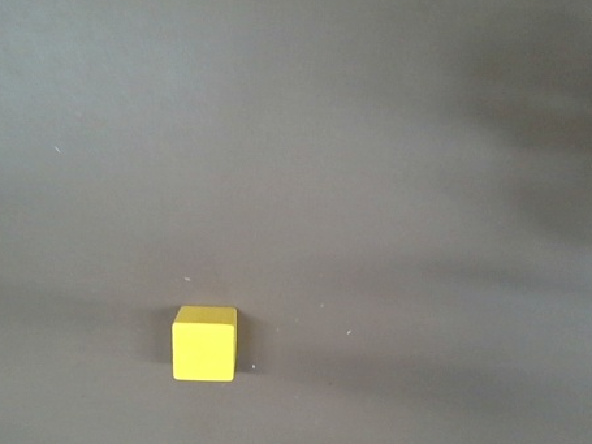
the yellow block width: 0.050 metres
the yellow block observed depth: 0.406 metres
